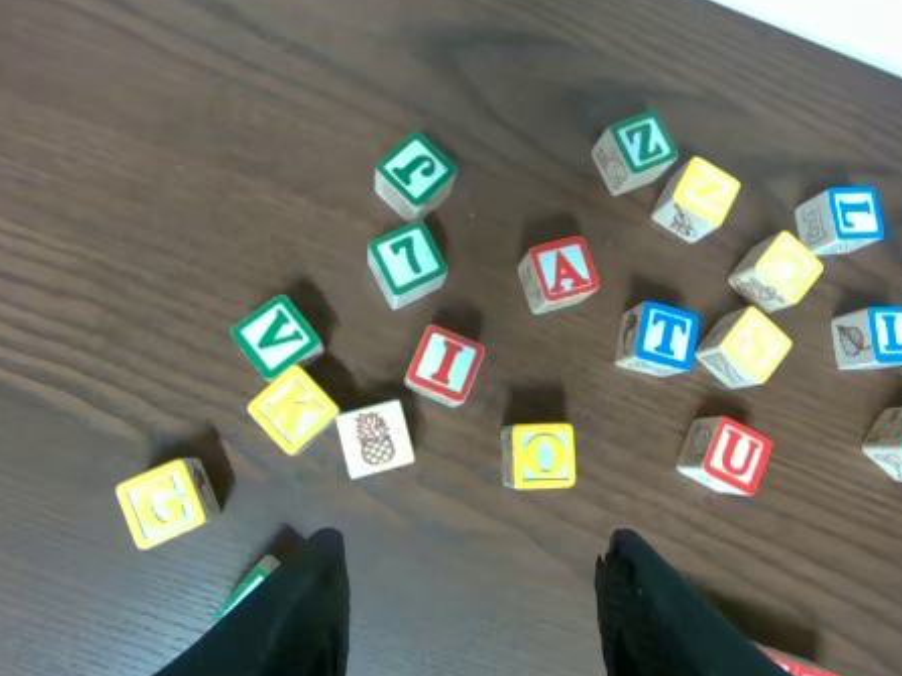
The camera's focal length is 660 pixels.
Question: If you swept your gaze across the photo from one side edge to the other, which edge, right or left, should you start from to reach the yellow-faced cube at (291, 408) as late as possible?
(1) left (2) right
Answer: (2)

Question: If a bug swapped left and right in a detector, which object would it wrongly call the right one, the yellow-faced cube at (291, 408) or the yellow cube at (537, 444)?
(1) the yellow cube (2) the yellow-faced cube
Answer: (2)

